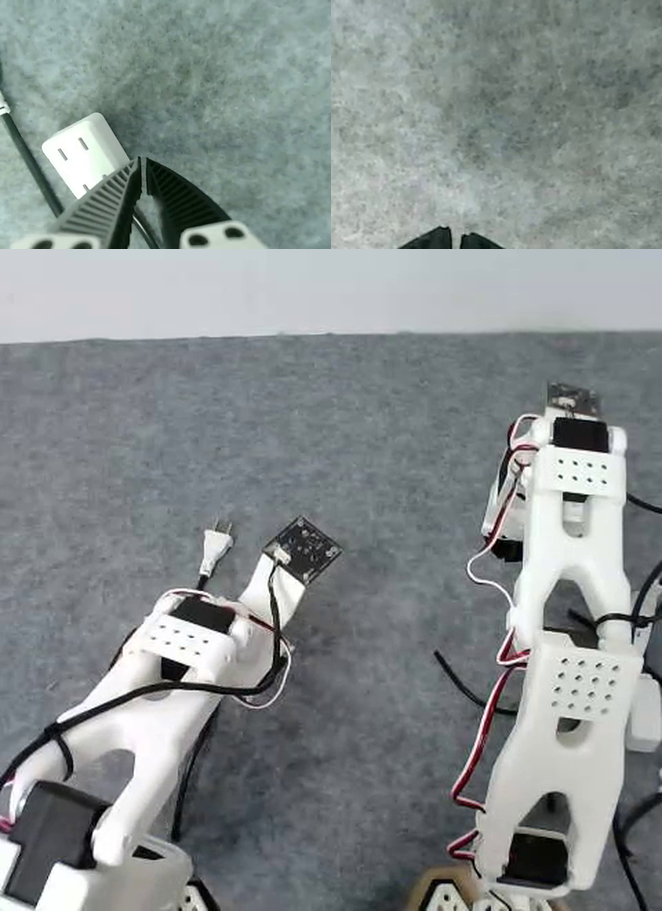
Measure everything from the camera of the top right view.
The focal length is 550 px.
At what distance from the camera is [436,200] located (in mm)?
141

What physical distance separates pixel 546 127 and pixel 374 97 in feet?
0.139

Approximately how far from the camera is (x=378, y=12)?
0.128m

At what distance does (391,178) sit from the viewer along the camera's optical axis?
0.140 m

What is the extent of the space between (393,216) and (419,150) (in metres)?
0.020

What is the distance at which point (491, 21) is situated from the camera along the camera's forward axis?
0.416ft

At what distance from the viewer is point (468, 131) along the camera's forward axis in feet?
0.444

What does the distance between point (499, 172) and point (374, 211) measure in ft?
0.114

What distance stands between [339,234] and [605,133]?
0.245ft

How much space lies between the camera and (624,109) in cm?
13.2

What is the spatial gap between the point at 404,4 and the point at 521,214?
59 millimetres

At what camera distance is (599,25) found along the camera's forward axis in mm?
126

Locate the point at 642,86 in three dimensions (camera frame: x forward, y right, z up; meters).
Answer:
(0.130, 0.034, 0.009)

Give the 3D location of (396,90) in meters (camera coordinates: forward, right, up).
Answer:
(0.133, -0.024, 0.008)

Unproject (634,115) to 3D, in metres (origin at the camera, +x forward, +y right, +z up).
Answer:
(0.132, 0.033, 0.002)

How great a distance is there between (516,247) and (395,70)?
55 millimetres

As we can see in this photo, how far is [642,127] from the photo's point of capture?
13.3 centimetres

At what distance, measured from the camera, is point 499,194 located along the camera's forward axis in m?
0.140
